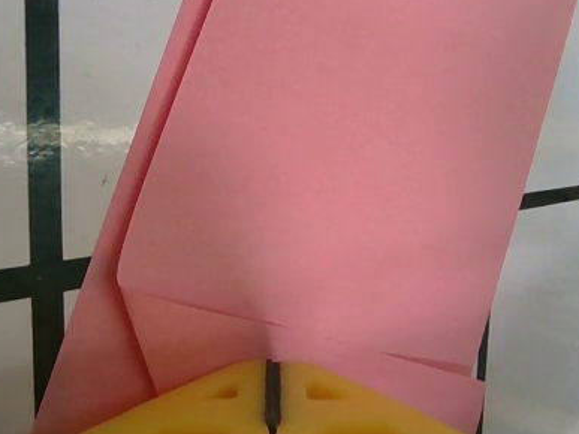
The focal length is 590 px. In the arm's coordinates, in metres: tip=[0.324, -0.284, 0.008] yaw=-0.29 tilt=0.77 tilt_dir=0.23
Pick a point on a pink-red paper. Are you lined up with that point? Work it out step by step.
Pink-red paper: pixel (328, 168)
Going straight down, the gripper lands at: (262, 385)
Offset right in the image: about 0.014 m
Offset up in the image: about 0.034 m
Image right, in the arm's axes = (cos(yaw), sin(yaw)) = (cos(-0.29), sin(-0.29)) = (0.958, -0.286)
Image up, in the arm's axes = (-sin(yaw), cos(yaw)) = (0.286, 0.958)
Move = offset right * image right + offset up * image up = 0.014 * (0.958, -0.286) + 0.034 * (0.286, 0.958) = (0.023, 0.029) m
New position = tip + move = (0.324, -0.284) + (0.023, 0.029) = (0.347, -0.255) m
Length of the move = sqrt(0.023^2 + 0.029^2) = 0.037 m
Lined up (within 0.02 m)? 0.037 >= 0.02, so no
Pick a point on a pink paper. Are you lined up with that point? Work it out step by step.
Pink paper: pixel (187, 340)
Going straight down, the gripper lands at: (262, 385)
Offset right in the image: about -0.014 m
Offset up in the image: about 0.012 m
Image right, in the arm's axes = (cos(yaw), sin(yaw)) = (cos(-0.29), sin(-0.29)) = (0.958, -0.286)
Image up, in the arm's axes = (-sin(yaw), cos(yaw)) = (0.286, 0.958)
Move = offset right * image right + offset up * image up = -0.014 * (0.958, -0.286) + 0.012 * (0.286, 0.958) = (-0.010, 0.015) m
New position = tip + move = (0.324, -0.284) + (-0.010, 0.015) = (0.314, -0.269) m
Length of the move = sqrt((-0.010)^2 + 0.015^2) = 0.018 m
Lined up (within 0.02 m)? 0.018 < 0.02, so yes
